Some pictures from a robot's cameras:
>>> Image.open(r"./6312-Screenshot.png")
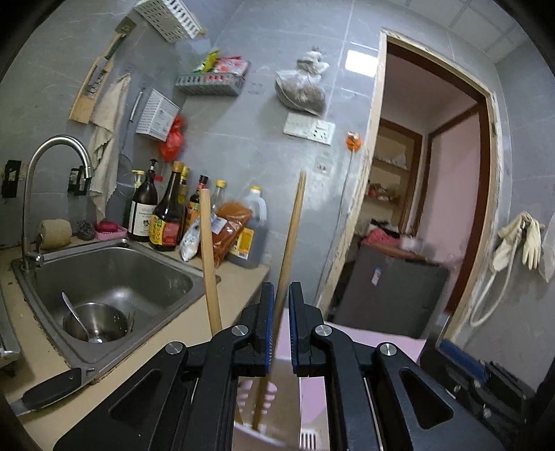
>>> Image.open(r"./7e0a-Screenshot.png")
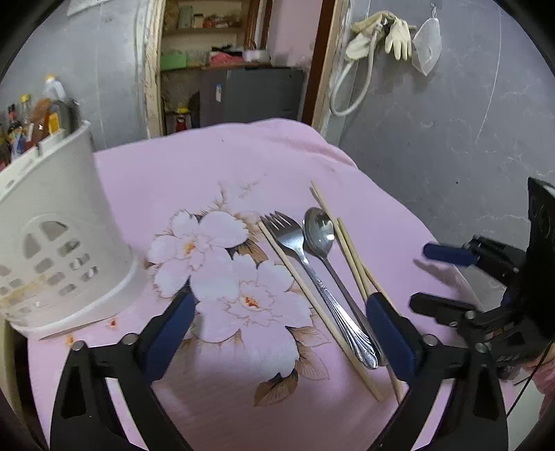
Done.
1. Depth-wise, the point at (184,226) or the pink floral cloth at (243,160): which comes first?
the point at (184,226)
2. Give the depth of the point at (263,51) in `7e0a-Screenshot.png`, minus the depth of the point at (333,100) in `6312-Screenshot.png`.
0.372 m
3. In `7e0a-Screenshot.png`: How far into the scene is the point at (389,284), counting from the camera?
0.172 m
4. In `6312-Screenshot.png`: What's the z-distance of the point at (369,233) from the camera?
1.723 m
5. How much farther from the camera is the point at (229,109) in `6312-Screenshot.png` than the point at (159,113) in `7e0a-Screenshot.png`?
0.143 m
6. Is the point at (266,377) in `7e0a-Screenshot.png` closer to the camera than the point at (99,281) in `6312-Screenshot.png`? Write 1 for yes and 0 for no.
1
